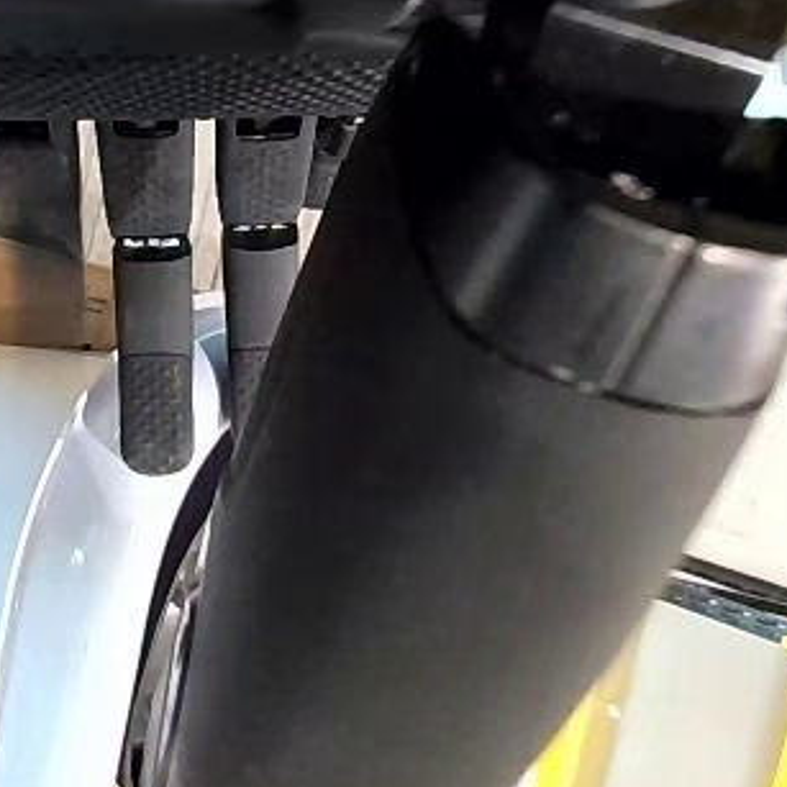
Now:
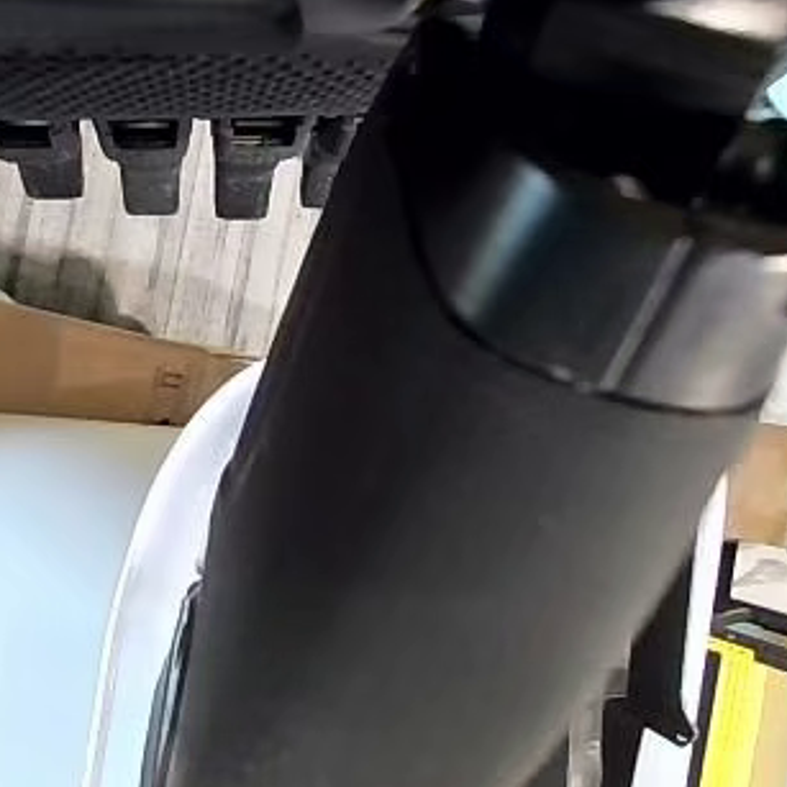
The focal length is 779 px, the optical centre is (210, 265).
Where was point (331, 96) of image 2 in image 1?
on the gripper
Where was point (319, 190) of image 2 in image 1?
on the gripper
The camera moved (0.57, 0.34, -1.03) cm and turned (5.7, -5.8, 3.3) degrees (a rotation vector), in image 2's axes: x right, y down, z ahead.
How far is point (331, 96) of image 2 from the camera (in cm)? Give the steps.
In image 1: it moves with the camera, so can't triangulate
Estimated depth ≈ 8.8 cm
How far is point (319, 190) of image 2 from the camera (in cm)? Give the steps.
In image 1: it moves with the camera, so can't triangulate
Estimated depth ≈ 15.1 cm
